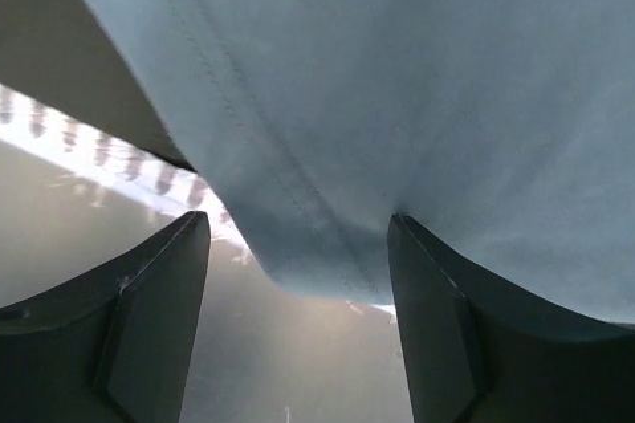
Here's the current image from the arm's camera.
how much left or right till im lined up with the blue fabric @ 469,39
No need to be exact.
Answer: 4 centimeters right
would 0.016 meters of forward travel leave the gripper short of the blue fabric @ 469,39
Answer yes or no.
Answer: yes
